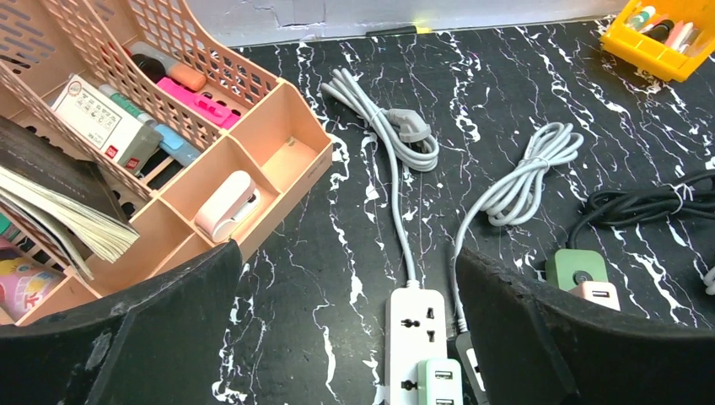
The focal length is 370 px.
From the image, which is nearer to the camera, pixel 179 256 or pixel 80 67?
pixel 179 256

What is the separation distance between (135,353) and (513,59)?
584mm

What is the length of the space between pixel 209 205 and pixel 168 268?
0.063 metres

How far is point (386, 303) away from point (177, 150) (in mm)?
280

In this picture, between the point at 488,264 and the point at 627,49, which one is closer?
the point at 488,264

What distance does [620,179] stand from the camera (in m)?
0.440

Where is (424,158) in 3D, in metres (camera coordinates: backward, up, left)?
(-0.405, 0.053, -0.082)

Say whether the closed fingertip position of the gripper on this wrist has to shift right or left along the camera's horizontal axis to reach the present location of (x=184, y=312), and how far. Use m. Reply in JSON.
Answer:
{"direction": "left", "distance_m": 0.044}

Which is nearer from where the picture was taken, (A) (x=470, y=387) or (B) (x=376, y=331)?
(A) (x=470, y=387)

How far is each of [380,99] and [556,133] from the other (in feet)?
0.727

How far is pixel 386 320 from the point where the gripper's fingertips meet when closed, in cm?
21.3

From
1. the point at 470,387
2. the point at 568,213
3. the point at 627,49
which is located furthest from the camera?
the point at 627,49

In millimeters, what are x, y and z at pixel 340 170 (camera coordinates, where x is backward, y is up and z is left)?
(-423, 42, 12)

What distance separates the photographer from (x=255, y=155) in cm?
39.1

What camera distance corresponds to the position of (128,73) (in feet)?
1.201

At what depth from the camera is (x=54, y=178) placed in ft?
0.817

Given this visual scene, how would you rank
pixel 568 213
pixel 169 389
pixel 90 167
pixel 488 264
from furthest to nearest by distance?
pixel 568 213, pixel 90 167, pixel 488 264, pixel 169 389

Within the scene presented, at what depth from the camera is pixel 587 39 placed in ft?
1.824

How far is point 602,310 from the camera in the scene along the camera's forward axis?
7.9 cm

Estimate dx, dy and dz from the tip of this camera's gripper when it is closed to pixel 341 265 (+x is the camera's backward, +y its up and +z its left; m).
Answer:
(-0.223, -0.043, 0.007)

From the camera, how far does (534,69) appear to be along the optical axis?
0.518m

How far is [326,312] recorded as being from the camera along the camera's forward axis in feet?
1.148

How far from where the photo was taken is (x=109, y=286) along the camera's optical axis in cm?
28.8

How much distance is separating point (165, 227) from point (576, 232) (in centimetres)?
40.4

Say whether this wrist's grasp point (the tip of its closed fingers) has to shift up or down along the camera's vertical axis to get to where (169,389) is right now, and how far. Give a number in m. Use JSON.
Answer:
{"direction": "down", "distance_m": 0.030}

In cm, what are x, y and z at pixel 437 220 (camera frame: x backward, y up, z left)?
(-40.0, -1.6, -9.5)

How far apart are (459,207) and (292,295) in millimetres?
205
